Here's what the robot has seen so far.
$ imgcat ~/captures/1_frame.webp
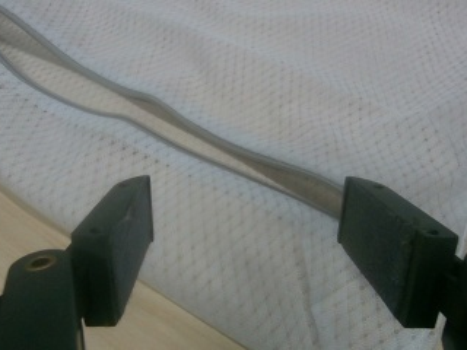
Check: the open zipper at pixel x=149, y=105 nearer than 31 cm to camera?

Yes.

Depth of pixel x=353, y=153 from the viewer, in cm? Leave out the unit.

18.4

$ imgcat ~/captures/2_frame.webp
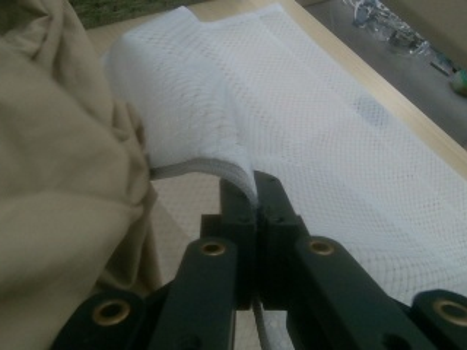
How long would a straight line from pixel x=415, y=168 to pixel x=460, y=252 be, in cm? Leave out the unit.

10.1

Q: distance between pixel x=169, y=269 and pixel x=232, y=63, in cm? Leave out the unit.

24.8

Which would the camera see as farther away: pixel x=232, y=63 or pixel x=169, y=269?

pixel x=232, y=63

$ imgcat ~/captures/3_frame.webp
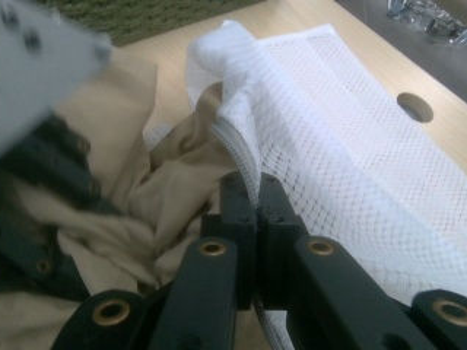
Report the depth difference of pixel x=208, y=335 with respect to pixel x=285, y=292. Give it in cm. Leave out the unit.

-3.3

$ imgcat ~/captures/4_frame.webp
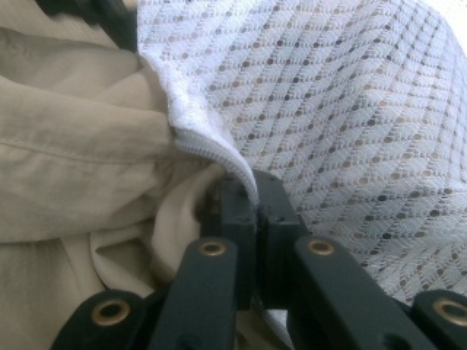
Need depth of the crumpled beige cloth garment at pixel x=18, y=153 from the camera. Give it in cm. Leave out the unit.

9.4

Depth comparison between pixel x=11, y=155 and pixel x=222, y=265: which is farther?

pixel x=11, y=155

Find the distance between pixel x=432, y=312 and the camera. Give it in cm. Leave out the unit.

5.5

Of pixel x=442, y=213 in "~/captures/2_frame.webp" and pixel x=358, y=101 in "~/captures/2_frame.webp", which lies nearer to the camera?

pixel x=442, y=213 in "~/captures/2_frame.webp"

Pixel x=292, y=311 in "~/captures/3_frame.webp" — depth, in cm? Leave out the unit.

7.5

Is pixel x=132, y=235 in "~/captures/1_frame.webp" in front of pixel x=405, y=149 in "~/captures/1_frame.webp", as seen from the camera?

Yes.

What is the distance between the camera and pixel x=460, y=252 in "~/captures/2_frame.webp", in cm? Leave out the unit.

33.5

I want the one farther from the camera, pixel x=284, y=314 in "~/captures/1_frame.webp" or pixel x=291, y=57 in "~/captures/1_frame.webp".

pixel x=291, y=57 in "~/captures/1_frame.webp"

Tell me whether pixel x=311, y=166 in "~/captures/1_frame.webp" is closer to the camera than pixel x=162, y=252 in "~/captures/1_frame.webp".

No.

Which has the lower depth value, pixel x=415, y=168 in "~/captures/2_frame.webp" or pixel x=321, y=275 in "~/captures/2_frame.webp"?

pixel x=321, y=275 in "~/captures/2_frame.webp"

